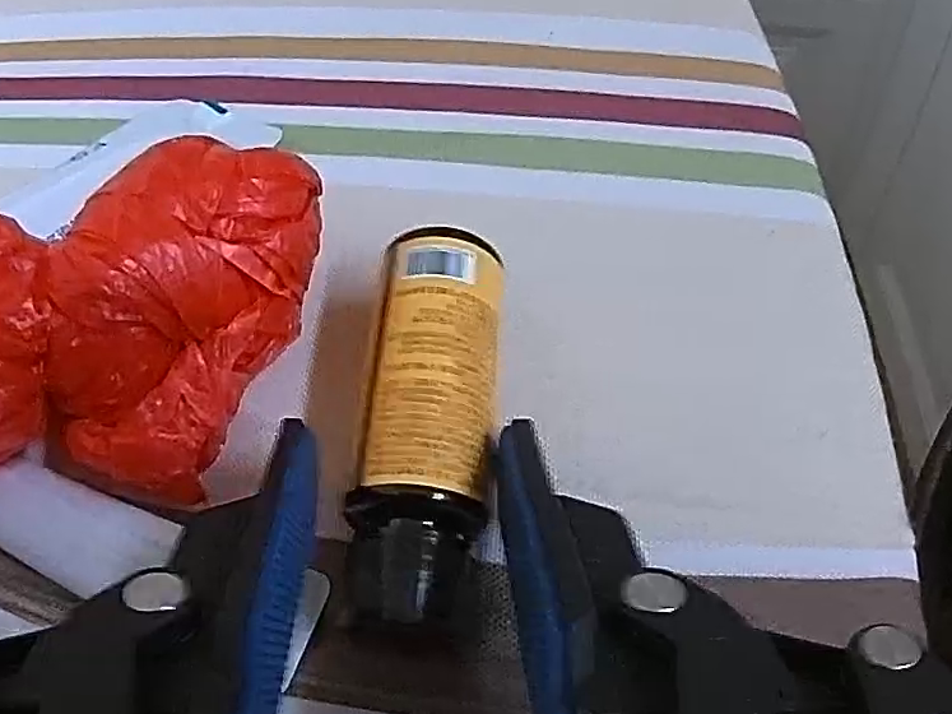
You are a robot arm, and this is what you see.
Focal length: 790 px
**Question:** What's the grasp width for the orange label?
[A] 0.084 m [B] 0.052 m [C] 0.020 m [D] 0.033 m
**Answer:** C

